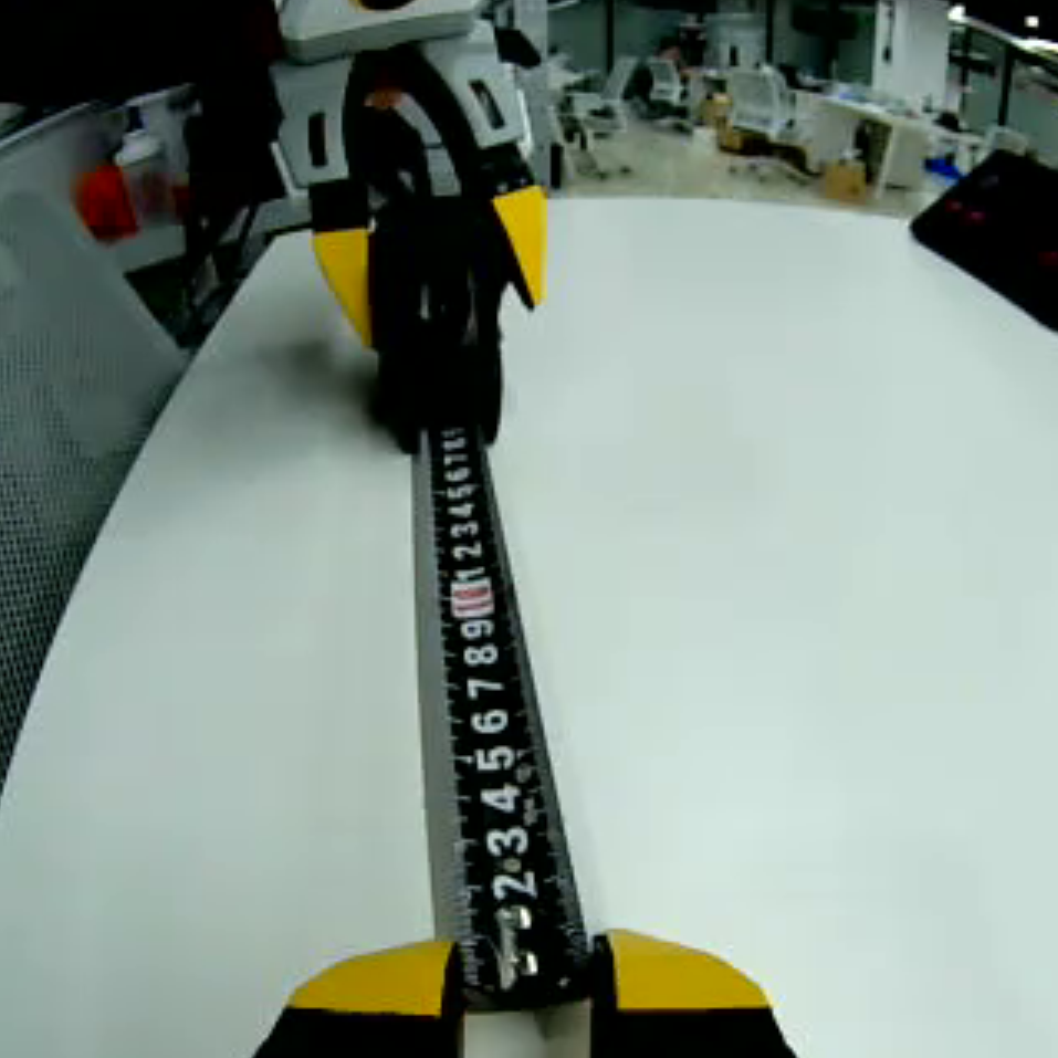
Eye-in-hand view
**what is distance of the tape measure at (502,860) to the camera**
Roughly 13.4 centimetres.

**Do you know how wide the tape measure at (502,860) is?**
I'd estimate 2.7 centimetres.

